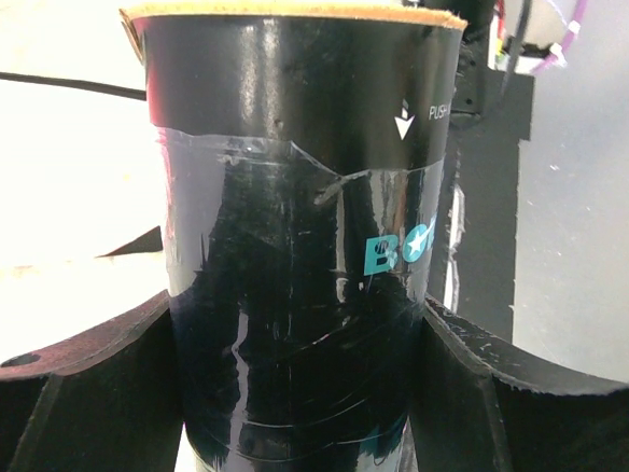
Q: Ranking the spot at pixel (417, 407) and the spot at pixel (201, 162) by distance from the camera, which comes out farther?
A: The spot at pixel (417, 407).
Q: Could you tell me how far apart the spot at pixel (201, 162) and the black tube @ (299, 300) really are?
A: 0.030 m.
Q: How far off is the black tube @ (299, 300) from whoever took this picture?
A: 0.079 m.
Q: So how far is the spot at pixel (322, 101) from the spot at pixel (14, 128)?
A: 0.390 m.
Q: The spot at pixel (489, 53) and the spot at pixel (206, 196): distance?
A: 0.398 m.
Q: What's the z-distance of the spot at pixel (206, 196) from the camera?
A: 0.075 m.
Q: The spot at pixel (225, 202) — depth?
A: 0.074 m.
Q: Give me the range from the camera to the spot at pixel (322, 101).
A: 0.065 m.
